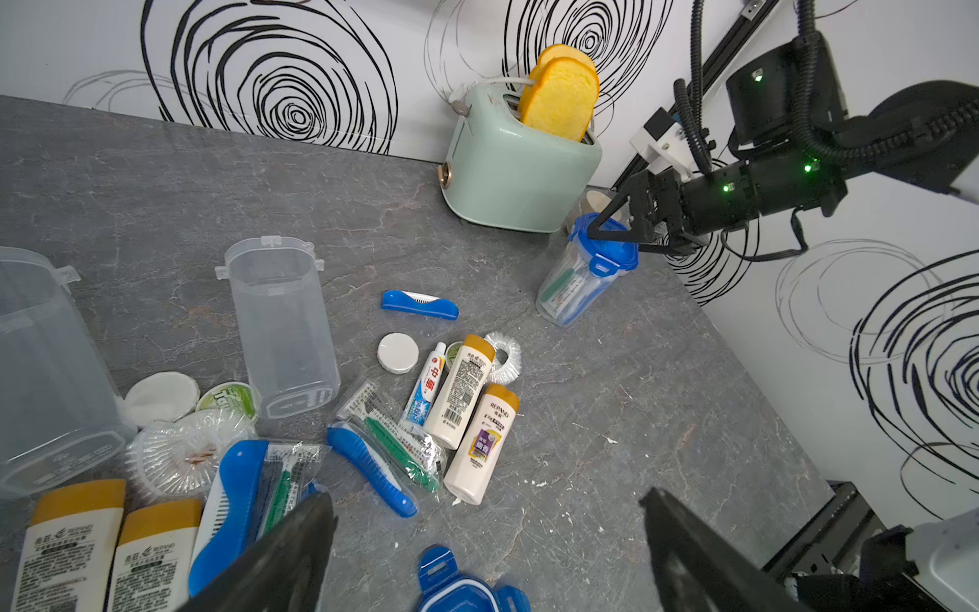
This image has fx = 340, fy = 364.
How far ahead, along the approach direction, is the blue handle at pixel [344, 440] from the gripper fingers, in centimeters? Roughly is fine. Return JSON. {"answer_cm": 16}
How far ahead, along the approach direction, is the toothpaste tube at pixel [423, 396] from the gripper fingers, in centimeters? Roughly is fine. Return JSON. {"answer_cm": 22}
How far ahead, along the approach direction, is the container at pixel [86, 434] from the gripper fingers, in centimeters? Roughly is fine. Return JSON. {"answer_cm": 10}
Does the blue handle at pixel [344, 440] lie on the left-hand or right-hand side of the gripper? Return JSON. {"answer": "left"}
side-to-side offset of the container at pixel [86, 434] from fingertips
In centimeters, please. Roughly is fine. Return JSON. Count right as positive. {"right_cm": -25}
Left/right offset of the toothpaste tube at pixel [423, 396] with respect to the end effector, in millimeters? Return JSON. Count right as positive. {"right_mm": -67}
